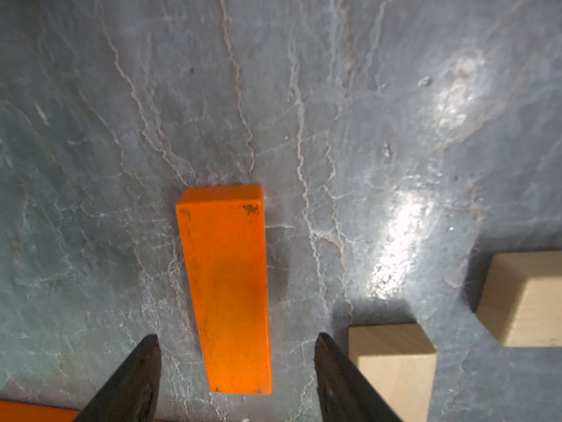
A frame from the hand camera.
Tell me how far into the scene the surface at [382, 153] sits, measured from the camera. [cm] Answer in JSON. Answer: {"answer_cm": 9.4}
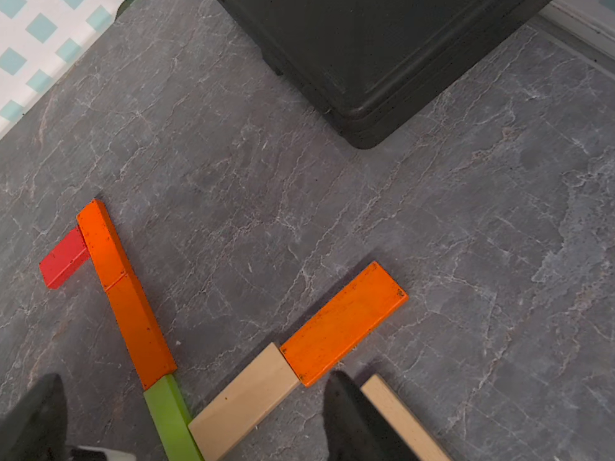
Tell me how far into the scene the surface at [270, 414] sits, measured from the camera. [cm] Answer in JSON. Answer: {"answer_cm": 32.5}
